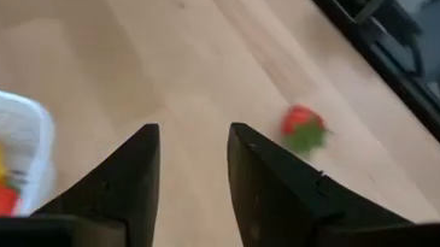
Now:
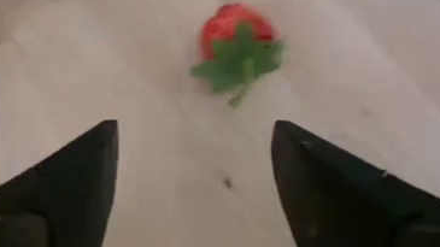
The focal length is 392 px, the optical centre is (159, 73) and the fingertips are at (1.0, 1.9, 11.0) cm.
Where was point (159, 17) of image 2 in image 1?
[254, 107]
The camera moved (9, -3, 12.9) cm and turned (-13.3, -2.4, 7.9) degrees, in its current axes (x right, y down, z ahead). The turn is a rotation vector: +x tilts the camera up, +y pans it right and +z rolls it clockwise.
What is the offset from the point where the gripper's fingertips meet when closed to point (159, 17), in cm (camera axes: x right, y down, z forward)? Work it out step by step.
In image 1: (254, 107)
Lens distortion: small
Without the rotation = (254, 107) rotated by (13.3, 2.4, -7.9) degrees = (270, 1)
Parallax in x = 270 - 159 = 111 px
Pixels from centre = 270 - 159 = 111 px
Depth = (focal length * move right - pixels from centre * move ahead) / parallax = (392 * 9 - 111 * 12.9) / 111 = (3528 - 1431.9) / 111 = 2096.1 / 111 = 18.9 cm
Right of the camera = (x - centre x) * depth / focal length = (159 - 159) * 18.9 / 392 = 0.0 cm
Down from the camera = (y - centre y) * depth / focal length = (17 - 73) * 18.9 / 392 = -2.7 cm
Offset = (right, down, depth) - fingertips = (0.0, -2.7, 18.9) - (1.0, 1.9, 11.0) = (-1.0, -4.6, 7.9) cm
Would the fingertips close on that exact spot? no
